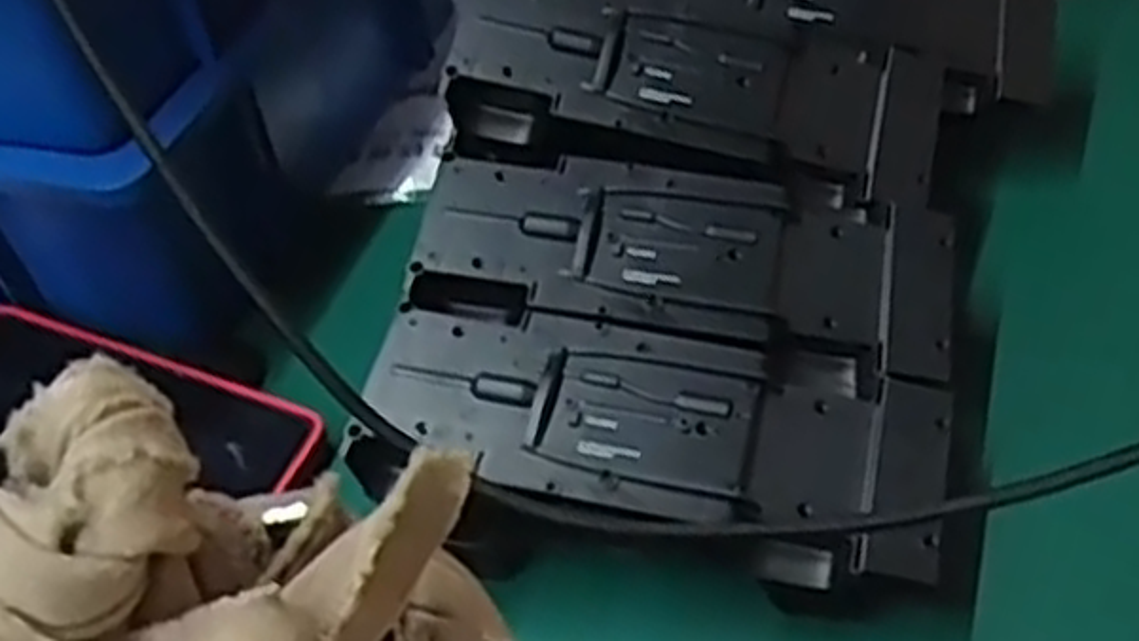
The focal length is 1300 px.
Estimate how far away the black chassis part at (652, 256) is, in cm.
47.3
